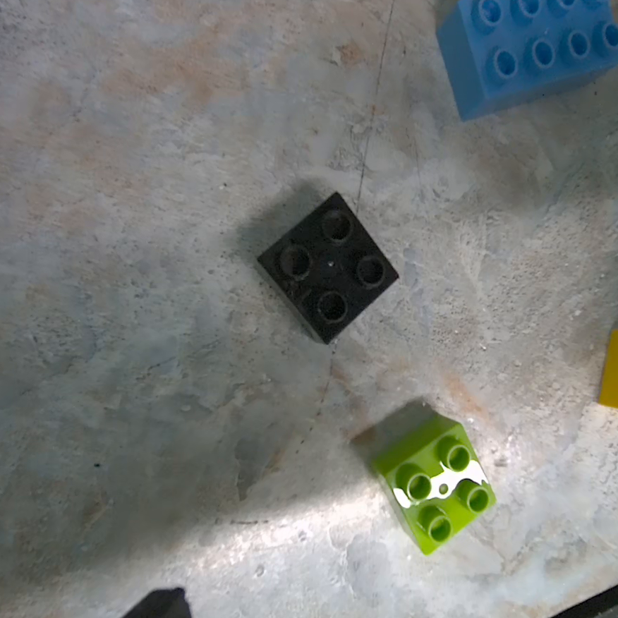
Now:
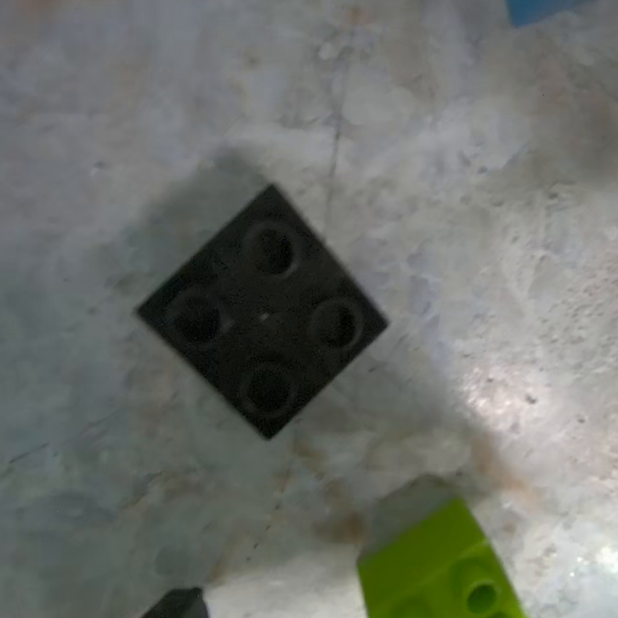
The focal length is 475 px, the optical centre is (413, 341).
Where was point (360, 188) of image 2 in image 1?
[375, 206]
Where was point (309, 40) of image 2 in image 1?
[347, 122]
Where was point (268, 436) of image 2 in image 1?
[327, 340]
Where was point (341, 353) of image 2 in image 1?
[374, 288]
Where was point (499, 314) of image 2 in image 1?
[460, 290]
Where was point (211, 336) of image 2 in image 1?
[303, 272]
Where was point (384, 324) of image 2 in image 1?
[397, 276]
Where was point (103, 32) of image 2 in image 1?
[234, 112]
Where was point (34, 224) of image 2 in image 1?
[183, 216]
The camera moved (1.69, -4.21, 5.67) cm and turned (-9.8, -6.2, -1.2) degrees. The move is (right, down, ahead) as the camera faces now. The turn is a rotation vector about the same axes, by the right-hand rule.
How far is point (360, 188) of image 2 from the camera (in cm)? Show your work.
In image 1: (375, 206)
Lens distortion: small, but non-square pixels can throw off triangulation
Estimated depth ≈ 10.3 cm
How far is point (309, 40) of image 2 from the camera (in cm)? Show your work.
In image 1: (347, 122)
Lens distortion: small, but non-square pixels can throw off triangulation
Estimated depth ≈ 9.5 cm
